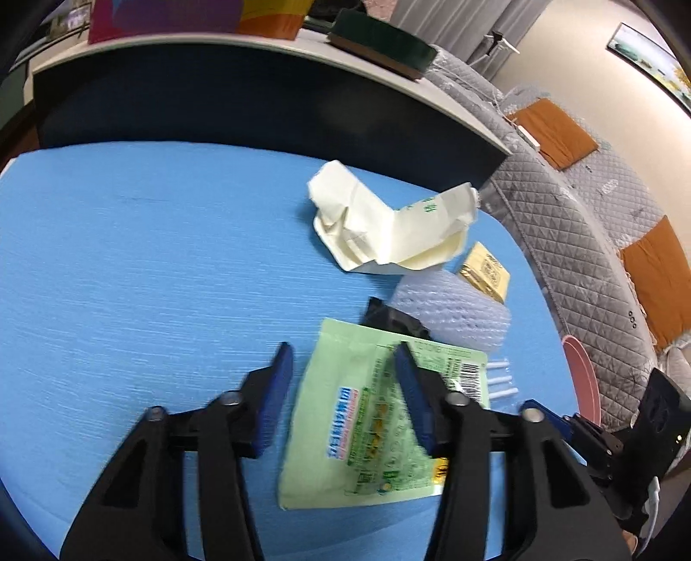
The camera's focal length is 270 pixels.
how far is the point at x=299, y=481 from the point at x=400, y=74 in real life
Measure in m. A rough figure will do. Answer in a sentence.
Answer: The straight-line distance between the point at x=400, y=74 and the point at x=299, y=481 is 0.38 meters.
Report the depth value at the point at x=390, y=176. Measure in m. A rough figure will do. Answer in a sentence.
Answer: The z-distance from the camera to the point at x=390, y=176 is 0.28 meters.
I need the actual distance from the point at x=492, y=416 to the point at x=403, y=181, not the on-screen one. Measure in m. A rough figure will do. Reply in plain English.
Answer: Straight-line distance, the point at x=492, y=416 to the point at x=403, y=181: 0.26 meters.
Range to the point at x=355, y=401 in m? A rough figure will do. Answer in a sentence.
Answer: From where the picture was taken, the point at x=355, y=401 is about 0.11 meters away.
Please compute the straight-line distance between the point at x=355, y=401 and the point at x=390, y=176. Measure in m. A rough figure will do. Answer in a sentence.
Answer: The real-world distance between the point at x=355, y=401 and the point at x=390, y=176 is approximately 0.25 meters.
